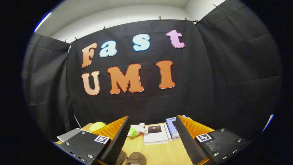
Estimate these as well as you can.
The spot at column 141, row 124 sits 71.5 cm from the camera.
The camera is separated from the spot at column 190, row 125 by 9.9 cm.
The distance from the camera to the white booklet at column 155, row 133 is 52.1 cm.
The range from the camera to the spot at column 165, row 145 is 40.0 cm.
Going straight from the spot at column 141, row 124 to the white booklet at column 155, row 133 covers 22.1 cm.
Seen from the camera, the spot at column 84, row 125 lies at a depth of 89.4 cm.
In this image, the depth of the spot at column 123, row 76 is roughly 87.0 cm.
